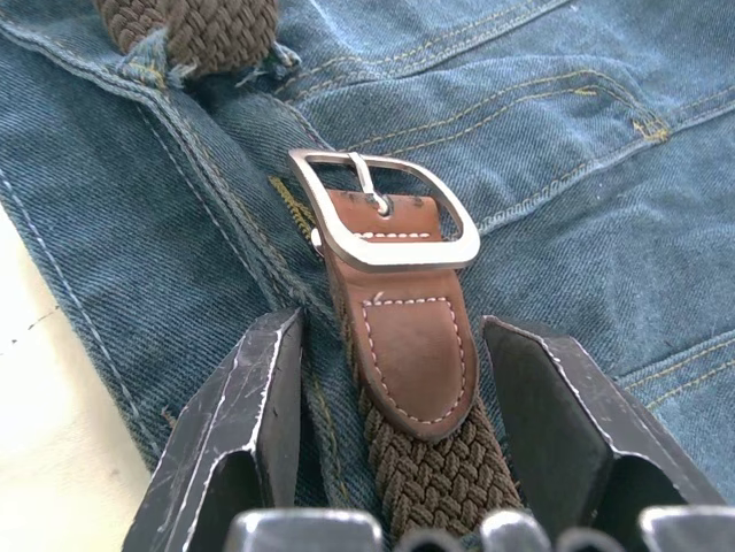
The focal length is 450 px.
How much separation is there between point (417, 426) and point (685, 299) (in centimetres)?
11.0

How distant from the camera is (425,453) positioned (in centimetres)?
8.6

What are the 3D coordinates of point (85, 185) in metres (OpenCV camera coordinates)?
(-0.069, -0.022, 0.109)

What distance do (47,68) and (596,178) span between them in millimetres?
170

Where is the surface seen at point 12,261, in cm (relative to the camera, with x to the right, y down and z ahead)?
(-7.7, -0.3, 9.5)

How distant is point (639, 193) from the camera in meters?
0.157

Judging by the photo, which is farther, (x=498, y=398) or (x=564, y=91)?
(x=564, y=91)

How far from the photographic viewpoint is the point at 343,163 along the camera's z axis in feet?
0.397

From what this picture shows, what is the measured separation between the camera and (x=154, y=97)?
0.108m

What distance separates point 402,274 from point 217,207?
0.160 feet

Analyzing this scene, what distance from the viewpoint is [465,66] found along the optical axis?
0.537ft

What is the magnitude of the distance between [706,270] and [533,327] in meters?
0.104

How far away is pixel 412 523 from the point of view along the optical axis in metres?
0.079

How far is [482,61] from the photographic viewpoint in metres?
0.167

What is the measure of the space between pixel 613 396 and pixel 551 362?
1.0cm

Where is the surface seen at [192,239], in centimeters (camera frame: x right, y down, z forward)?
(-4.3, -0.9, 10.9)

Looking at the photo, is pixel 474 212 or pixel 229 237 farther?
pixel 474 212

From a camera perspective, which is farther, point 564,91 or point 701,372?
point 564,91

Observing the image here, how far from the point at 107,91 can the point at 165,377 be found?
0.079 metres

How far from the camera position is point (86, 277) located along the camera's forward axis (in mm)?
99

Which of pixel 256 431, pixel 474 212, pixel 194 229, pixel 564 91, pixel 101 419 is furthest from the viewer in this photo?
pixel 564 91

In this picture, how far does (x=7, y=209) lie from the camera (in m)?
0.101

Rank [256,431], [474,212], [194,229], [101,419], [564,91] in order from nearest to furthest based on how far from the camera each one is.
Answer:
[256,431] < [101,419] < [194,229] < [474,212] < [564,91]
